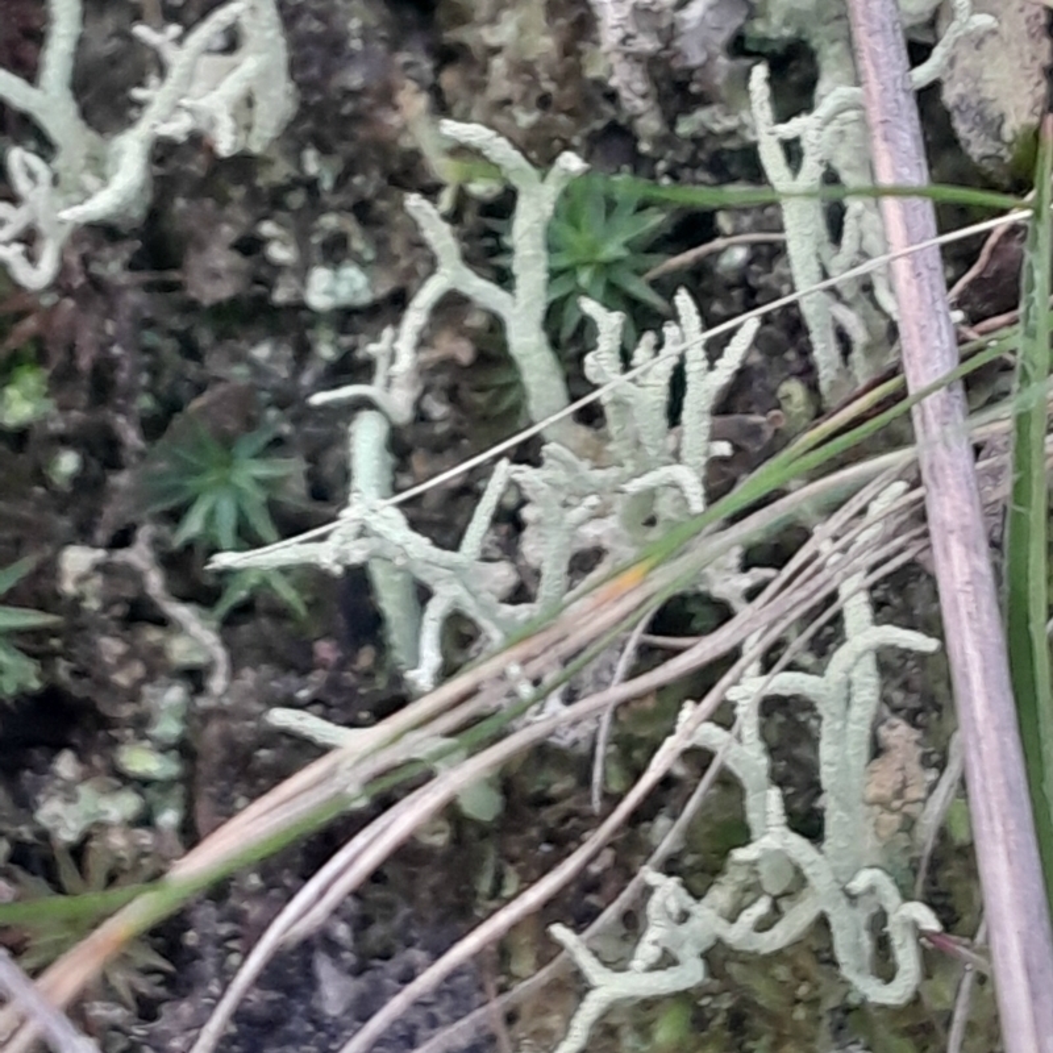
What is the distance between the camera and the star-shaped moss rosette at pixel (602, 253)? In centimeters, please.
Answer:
approximately 11.7 centimeters
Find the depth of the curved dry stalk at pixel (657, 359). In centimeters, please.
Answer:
approximately 11.1 centimeters
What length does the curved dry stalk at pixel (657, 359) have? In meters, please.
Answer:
approximately 0.054 meters
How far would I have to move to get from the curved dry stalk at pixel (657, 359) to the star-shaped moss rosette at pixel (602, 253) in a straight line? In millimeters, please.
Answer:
approximately 10 millimeters
